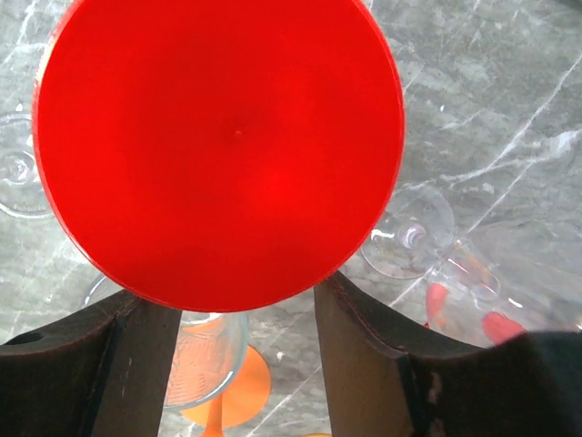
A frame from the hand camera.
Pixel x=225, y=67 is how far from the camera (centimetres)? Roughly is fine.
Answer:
9 centimetres
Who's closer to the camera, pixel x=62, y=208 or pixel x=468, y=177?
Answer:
pixel x=62, y=208
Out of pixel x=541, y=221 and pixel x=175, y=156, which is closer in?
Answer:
pixel x=175, y=156
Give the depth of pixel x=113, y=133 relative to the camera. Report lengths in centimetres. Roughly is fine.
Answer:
9 centimetres
